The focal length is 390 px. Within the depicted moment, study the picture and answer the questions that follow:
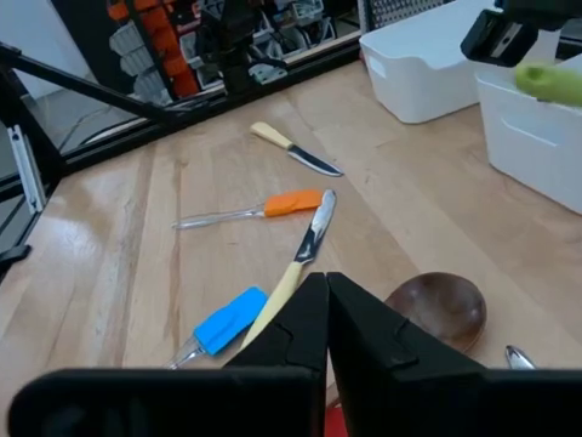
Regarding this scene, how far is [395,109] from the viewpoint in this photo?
1.539 feet

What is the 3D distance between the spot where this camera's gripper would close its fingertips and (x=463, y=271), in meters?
0.20

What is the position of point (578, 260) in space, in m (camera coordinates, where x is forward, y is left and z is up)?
(0.253, -0.185, -0.027)

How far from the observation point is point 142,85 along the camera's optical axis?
8.562 feet

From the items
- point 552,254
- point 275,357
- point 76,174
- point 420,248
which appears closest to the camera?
point 275,357

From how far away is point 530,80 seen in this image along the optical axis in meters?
0.25

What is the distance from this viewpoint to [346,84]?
0.62 meters

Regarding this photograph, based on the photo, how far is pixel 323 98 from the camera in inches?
23.90

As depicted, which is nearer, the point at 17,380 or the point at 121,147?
the point at 17,380

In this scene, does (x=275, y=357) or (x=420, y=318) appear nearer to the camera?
(x=275, y=357)

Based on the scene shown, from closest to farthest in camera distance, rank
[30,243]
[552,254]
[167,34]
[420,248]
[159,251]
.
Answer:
[552,254]
[420,248]
[159,251]
[30,243]
[167,34]

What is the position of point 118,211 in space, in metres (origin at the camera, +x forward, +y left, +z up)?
(0.517, 0.230, 0.009)

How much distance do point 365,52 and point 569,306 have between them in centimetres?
37.5

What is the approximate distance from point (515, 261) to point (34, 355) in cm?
39.9

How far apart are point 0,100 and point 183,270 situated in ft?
1.58

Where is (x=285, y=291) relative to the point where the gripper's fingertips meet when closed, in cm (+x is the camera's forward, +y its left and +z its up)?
(19.0, 1.3, -3.7)

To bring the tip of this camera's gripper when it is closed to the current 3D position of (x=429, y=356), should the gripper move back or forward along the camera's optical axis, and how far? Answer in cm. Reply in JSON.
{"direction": "back", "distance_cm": 4.8}

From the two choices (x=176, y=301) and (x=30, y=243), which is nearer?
(x=176, y=301)

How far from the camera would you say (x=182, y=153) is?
60.5 centimetres

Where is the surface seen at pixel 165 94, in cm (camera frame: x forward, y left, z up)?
(262.4, 84.6, 83.6)

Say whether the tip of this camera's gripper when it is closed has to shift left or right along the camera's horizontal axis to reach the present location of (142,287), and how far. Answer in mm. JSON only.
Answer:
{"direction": "left", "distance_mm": 151}

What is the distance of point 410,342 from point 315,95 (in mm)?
601

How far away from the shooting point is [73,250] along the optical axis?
47.0 centimetres

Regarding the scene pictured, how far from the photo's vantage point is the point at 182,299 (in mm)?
340

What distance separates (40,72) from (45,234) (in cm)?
26.2

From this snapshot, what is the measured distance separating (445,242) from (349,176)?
0.14 metres

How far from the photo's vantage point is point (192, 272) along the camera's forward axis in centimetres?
36.5
